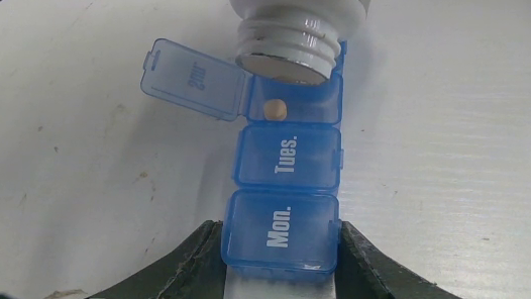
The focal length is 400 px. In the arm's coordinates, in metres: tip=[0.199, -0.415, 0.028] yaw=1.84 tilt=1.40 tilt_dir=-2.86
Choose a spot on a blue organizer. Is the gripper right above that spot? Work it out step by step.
Blue organizer: pixel (282, 229)
Spot straight below the gripper: (281, 231)
Offset right in the image ≈ 0.002 m
Offset up in the image ≈ -0.006 m
Image right, in the arm's axes = (cos(yaw), sin(yaw)) = (cos(1.84), sin(1.84)) = (-0.266, 0.964)
Image up, in the arm's axes = (-sin(yaw), cos(yaw)) = (-0.964, -0.266)
Move = offset right × image right + offset up × image up = 0.002 × (-0.266, 0.964) + (-0.006) × (-0.964, -0.266) = (0.005, 0.004) m
Goal = tip + move = (0.199, -0.415) + (0.005, 0.004) = (0.204, -0.411) m
Length of the move = √(0.005² + 0.004²) = 0.006 m
Lined up (within 0.02 m)? 0.006 < 0.02, so yes
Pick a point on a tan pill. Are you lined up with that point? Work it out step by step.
Tan pill: pixel (275, 106)
Spot straight below the gripper: (281, 231)
Offset right in the image ≈ -0.002 m
Offset up in the image ≈ 0.048 m
Image right, in the arm's axes = (cos(yaw), sin(yaw)) = (cos(1.84), sin(1.84)) = (-0.266, 0.964)
Image up, in the arm's axes = (-sin(yaw), cos(yaw)) = (-0.964, -0.266)
Move = offset right × image right + offset up × image up = -0.002 × (-0.266, 0.964) + 0.048 × (-0.964, -0.266) = (-0.046, -0.015) m
Goal = tip + move = (0.199, -0.415) + (-0.046, -0.015) = (0.153, -0.430) m
Length of the move = √((-0.046)² + (-0.015)²) = 0.048 m
Lined up (within 0.02 m)? 0.048 ≥ 0.02, so no
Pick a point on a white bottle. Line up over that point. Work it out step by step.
White bottle: pixel (304, 5)
Spot straight below the gripper: (281, 231)
Offset right in the image ≈ 0.012 m
Offset up in the image ≈ 0.054 m
Image right, in the arm's axes = (cos(yaw), sin(yaw)) = (cos(1.84), sin(1.84)) = (-0.266, 0.964)
Image up, in the arm's axes = (-sin(yaw), cos(yaw)) = (-0.964, -0.266)
Move = offset right × image right + offset up × image up = 0.012 × (-0.266, 0.964) + 0.054 × (-0.964, -0.266) = (-0.055, -0.003) m
Goal = tip + move = (0.199, -0.415) + (-0.055, -0.003) = (0.144, -0.418) m
Length of the move = √((-0.055)² + (-0.003)²) = 0.055 m
Lined up already (within 0.02 m)? 0.055 ≥ 0.02, so no
